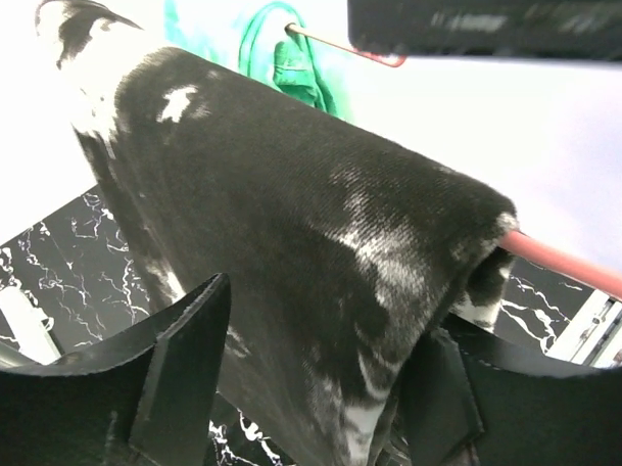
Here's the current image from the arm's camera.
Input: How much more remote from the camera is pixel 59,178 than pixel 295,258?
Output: around 21.9 inches
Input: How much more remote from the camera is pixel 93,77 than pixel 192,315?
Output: around 2.7 inches
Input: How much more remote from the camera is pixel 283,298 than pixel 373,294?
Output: around 1.3 inches
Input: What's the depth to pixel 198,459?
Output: around 4.2 inches
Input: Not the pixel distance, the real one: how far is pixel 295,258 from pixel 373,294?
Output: around 1.1 inches
